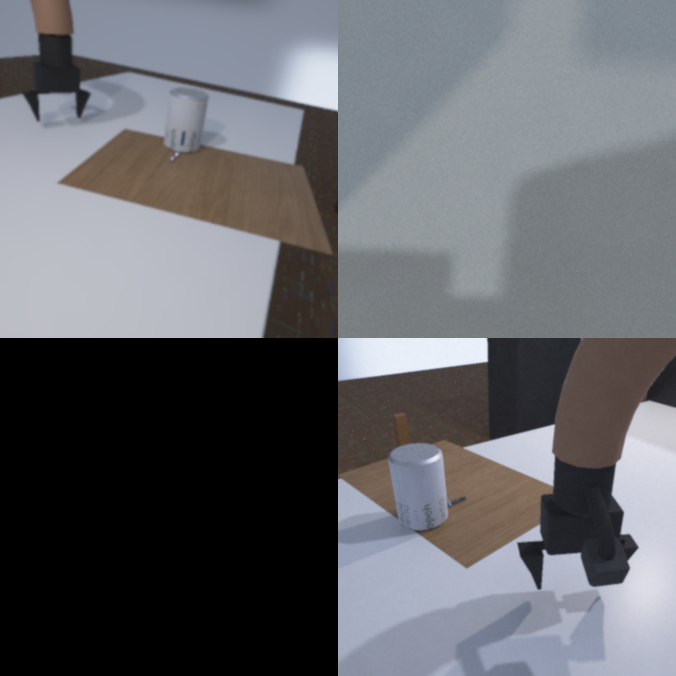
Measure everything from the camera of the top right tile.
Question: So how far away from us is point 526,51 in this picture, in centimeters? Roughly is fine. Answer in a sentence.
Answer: Seen from the camera, point 526,51 lies at a depth of 10 centimeters.

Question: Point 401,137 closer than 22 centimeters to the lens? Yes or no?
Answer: yes

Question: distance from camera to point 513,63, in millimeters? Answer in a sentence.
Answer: Point 513,63 appears at a camera distance of 98 millimeters.

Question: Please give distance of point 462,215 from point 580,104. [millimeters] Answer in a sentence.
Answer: As the crow flies, point 462,215 to point 580,104 is 22 millimeters.

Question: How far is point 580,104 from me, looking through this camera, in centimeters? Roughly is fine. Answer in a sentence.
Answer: The distance from the camera to point 580,104 is 10 centimeters.

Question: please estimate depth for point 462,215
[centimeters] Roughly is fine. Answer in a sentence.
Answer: The distance between the lens and point 462,215 is 10 centimeters.

